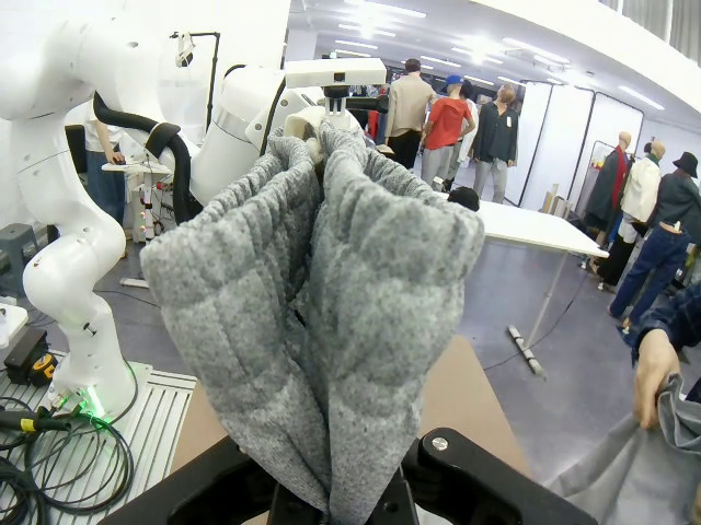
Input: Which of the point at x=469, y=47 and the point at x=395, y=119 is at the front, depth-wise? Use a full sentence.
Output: Looking at the point at x=469, y=47 and the point at x=395, y=119, what sits nearer the lens is the point at x=395, y=119.
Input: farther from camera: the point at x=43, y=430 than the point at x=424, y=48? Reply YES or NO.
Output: NO
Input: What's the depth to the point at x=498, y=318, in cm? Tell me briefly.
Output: The depth of the point at x=498, y=318 is 275 centimetres.
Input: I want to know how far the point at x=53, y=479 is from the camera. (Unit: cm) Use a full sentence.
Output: The range from the camera to the point at x=53, y=479 is 52 centimetres.
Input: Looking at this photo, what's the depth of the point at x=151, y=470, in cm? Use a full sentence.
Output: The camera sees the point at x=151, y=470 at a depth of 62 centimetres.
